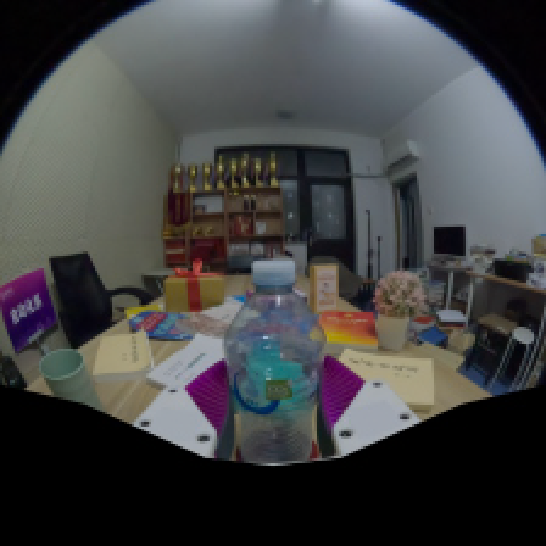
> Is the surface at column 252, row 118 out past 6.6 m from the camera?
[A] Yes [B] No
B
> Which is nearer to us in this shot, the wooden table at column 147, row 391 or the surface at column 410, row 266?
[A] the wooden table at column 147, row 391 [B] the surface at column 410, row 266
A
> Looking at this photo, is the surface at column 118, row 220 or the surface at column 137, row 264 farther from where the picture was taken?
[A] the surface at column 118, row 220 [B] the surface at column 137, row 264
B
> Estimate the distance from the camera to the surface at column 288, row 376.
[A] 0.02 m [B] 0.20 m [C] 0.04 m [D] 0.10 m
D
